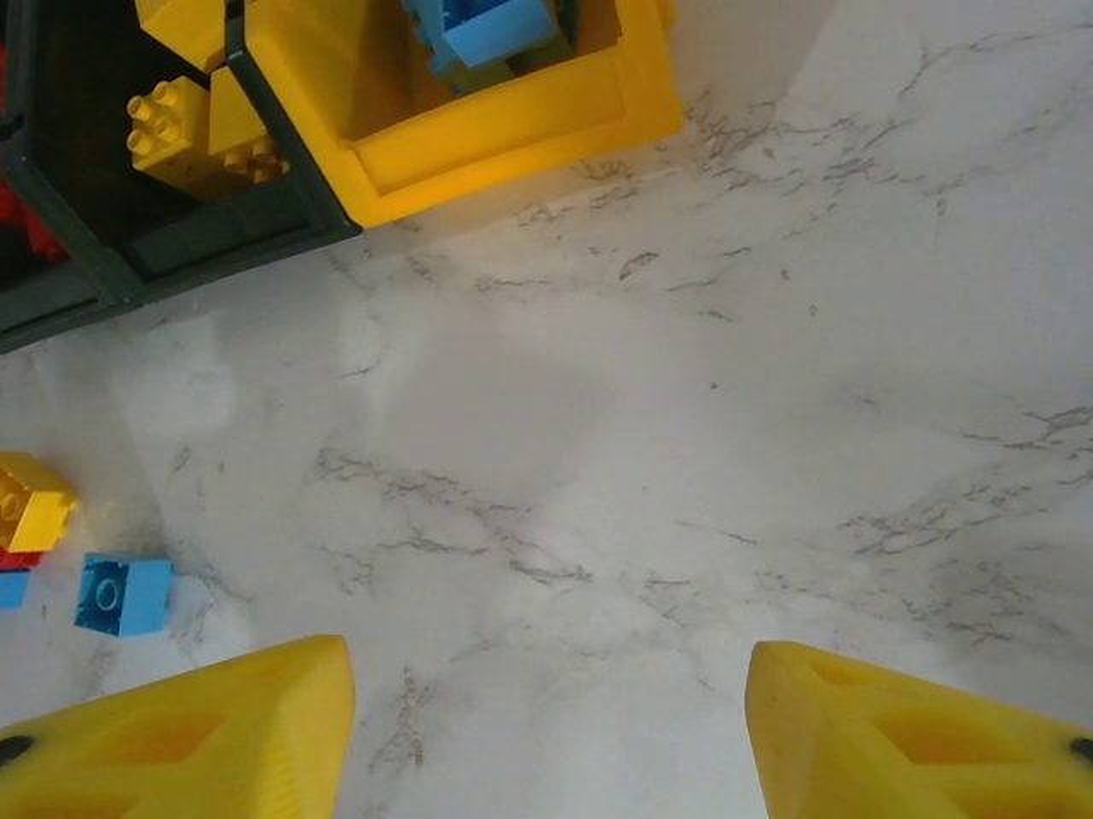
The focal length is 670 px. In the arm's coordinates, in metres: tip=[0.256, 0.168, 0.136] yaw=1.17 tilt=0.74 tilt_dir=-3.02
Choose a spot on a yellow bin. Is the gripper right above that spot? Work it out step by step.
Yellow bin: at (400, 149)
Where the gripper would land: (721, 605)
Gap right in the image ≈ -0.088 m
Gap up in the image ≈ 0.147 m
Image right, in the arm's axes = (cos(yaw), sin(yaw)) = (cos(1.17), sin(1.17)) = (0.390, 0.921)
Image up, in the arm's axes = (-sin(yaw), cos(yaw)) = (-0.921, 0.390)
Move = gap right · image right + gap up · image up = -0.088 · (0.390, 0.921) + 0.147 · (-0.921, 0.390) = (-0.170, -0.024) m
Target = tip + move = (0.256, 0.168) + (-0.170, -0.024) = (0.086, 0.144) m
Length of the move = √((-0.170)² + (-0.024)²) = 0.172 m
Lined up (within 0.02 m)? 0.172 ≥ 0.02, so no
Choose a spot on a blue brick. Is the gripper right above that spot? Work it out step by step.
Blue brick: at (123, 589)
Where the gripper would land: (721, 605)
Gap right in the image ≈ -0.245 m
Gap up in the image ≈ -0.002 m
Image right, in the arm's axes = (cos(yaw), sin(yaw)) = (cos(1.17), sin(1.17)) = (0.390, 0.921)
Image up, in the arm's axes = (-sin(yaw), cos(yaw)) = (-0.921, 0.390)
Move = gap right · image right + gap up · image up = -0.245 · (0.390, 0.921) + (-0.002) · (-0.921, 0.390) = (-0.094, -0.226) m
Target = tip + move = (0.256, 0.168) + (-0.094, -0.226) = (0.162, -0.058) m
Length of the move = √((-0.094)² + (-0.226)²) = 0.245 m
Lined up (within 0.02 m)? 0.245 ≥ 0.02, so no
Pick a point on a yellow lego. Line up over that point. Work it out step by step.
Yellow lego: at (36, 495)
Where the gripper would land: (721, 605)
Gap right in the image ≈ -0.311 m
Gap up in the image ≈ 0.039 m
Image right, in the arm's axes = (cos(yaw), sin(yaw)) = (cos(1.17), sin(1.17)) = (0.390, 0.921)
Image up, in the arm's axes = (-sin(yaw), cos(yaw)) = (-0.921, 0.390)
Move = gap right · image right + gap up · image up = -0.311 · (0.390, 0.921) + 0.039 · (-0.921, 0.390) = (-0.157, -0.271) m
Target = tip + move = (0.256, 0.168) + (-0.157, -0.271) = (0.099, -0.103) m
Length of the move = √((-0.157)² + (-0.271)²) = 0.313 m
Lined up before moving (within 0.02 m)? 0.313 ≥ 0.02, so no
